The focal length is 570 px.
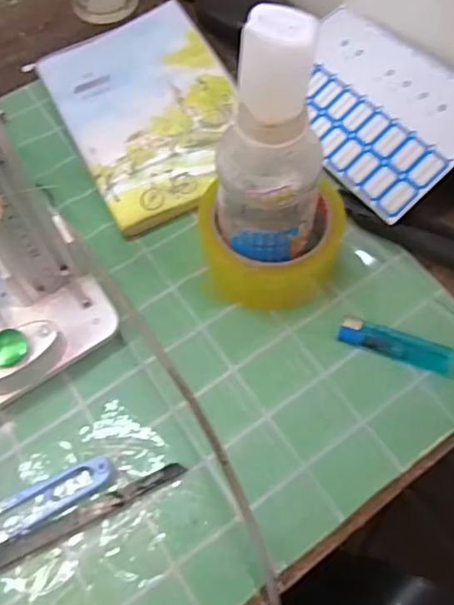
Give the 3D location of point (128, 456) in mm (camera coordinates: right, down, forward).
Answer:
(-62, 96, 366)

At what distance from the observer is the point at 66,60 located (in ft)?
1.66

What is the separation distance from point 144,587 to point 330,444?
13.7 cm

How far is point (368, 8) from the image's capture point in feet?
1.55

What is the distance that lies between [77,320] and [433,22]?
0.35 metres

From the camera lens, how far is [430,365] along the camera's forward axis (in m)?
0.38

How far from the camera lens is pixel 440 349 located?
385mm

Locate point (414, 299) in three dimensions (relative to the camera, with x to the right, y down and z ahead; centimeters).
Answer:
(13.2, -0.3, 40.5)

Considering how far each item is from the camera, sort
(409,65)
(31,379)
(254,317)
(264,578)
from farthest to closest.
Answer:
(409,65) → (254,317) → (31,379) → (264,578)

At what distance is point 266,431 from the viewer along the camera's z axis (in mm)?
371

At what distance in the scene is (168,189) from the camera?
1.431 feet

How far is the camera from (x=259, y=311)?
0.40m

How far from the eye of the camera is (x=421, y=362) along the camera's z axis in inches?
15.08

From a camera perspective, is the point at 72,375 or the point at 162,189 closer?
the point at 72,375

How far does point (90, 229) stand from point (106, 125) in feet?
0.31

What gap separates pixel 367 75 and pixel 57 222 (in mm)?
277

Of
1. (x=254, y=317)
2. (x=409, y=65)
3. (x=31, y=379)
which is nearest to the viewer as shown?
(x=31, y=379)

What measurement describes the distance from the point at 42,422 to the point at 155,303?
109 millimetres

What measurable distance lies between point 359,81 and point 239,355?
247mm

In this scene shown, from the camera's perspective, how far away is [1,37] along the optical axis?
0.54m

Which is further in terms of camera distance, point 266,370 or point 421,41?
point 421,41

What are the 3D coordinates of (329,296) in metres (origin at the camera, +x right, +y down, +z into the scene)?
(0.073, -0.005, 0.410)

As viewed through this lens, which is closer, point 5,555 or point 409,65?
point 5,555
